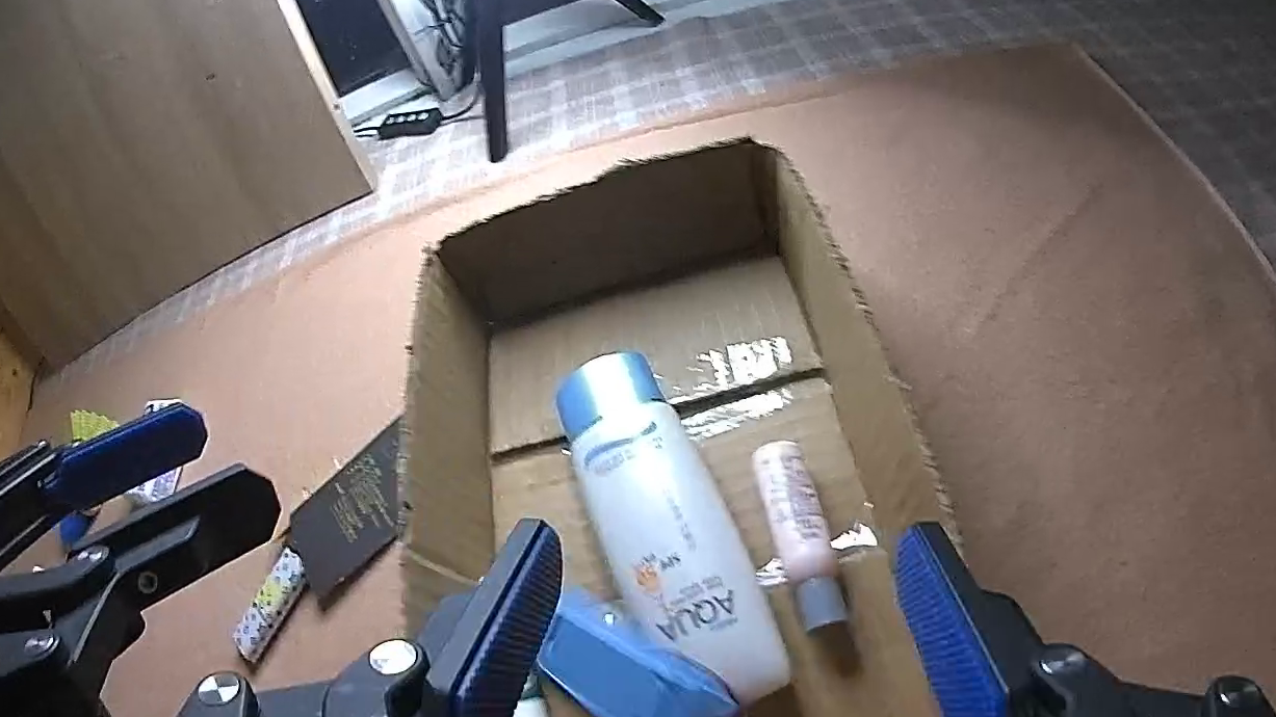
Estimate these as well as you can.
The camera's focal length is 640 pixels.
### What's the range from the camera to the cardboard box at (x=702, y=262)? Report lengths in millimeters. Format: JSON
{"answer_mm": 322}

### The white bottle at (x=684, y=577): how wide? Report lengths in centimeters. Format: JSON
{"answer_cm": 4.5}

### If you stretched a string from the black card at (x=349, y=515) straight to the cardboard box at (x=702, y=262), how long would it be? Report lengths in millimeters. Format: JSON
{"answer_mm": 221}

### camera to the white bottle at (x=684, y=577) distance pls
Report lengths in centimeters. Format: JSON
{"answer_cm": 20.7}

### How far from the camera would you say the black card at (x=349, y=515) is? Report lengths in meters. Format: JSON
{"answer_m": 0.273}

